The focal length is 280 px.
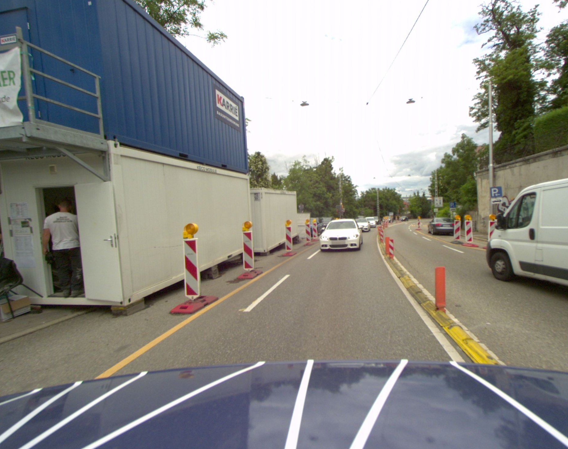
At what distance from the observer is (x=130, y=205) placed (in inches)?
209

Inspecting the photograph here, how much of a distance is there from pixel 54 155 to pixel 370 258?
29.7 feet

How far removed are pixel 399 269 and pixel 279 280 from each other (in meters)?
3.46

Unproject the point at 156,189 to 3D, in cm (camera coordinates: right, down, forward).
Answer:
(-256, -71, 596)

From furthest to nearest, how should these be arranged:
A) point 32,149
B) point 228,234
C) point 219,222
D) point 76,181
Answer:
1. point 228,234
2. point 219,222
3. point 76,181
4. point 32,149

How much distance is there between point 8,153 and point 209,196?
155 inches

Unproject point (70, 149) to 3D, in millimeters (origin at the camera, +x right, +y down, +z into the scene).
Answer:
(-2995, -1064, 4275)

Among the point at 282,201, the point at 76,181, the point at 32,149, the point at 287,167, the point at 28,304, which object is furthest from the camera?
the point at 287,167

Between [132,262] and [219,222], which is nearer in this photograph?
[132,262]

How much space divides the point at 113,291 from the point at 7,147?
238 cm

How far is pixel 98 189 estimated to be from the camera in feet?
15.7

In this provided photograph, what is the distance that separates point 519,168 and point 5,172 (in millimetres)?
20270

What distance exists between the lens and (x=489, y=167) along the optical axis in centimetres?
1975

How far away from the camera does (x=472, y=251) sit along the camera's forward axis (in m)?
11.2

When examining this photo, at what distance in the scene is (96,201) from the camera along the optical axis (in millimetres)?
4767

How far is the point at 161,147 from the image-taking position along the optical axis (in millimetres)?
6137

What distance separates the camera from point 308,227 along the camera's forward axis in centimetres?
1660

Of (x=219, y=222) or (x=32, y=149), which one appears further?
(x=219, y=222)

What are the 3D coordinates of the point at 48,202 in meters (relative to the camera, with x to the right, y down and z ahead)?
(-4.84, -0.45, 6.30)

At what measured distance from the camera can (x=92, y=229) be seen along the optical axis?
485cm

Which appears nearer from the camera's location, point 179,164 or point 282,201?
point 179,164

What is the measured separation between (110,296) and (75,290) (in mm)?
1057

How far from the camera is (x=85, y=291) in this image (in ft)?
16.6
